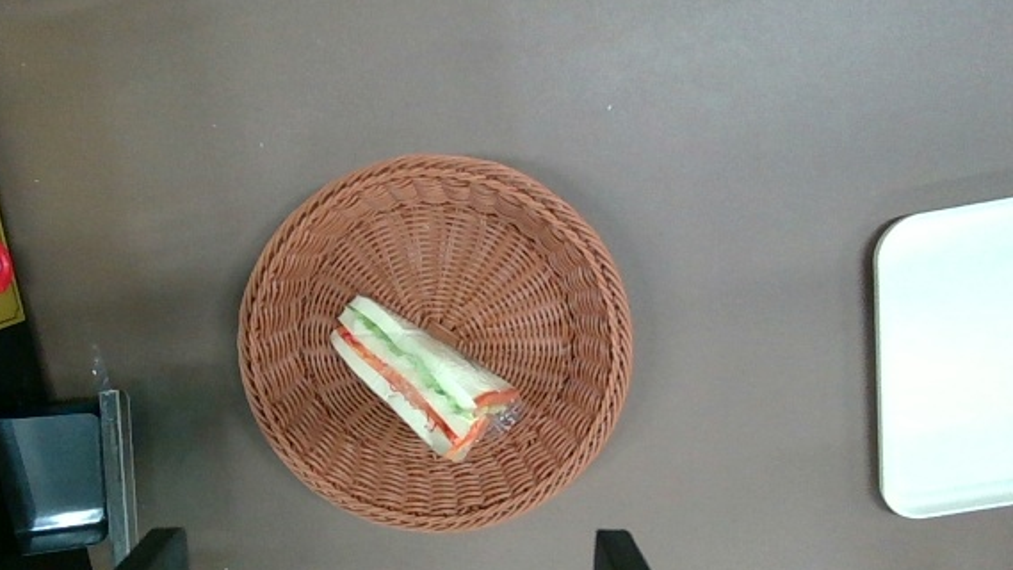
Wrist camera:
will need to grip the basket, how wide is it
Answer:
294 millimeters
